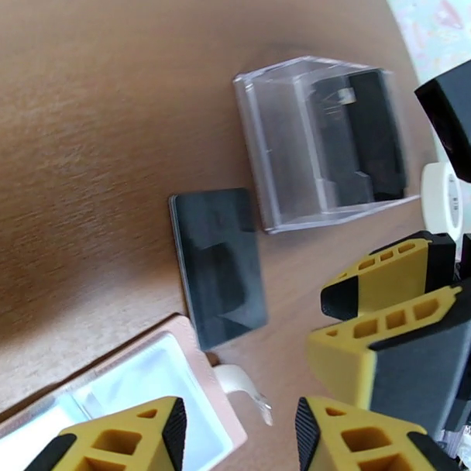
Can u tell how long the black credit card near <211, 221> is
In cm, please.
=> 8.5 cm
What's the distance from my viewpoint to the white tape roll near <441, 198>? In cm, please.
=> 36.5 cm
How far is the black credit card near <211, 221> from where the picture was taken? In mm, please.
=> 178 mm
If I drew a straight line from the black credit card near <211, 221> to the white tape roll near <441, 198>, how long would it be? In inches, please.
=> 13.3 in
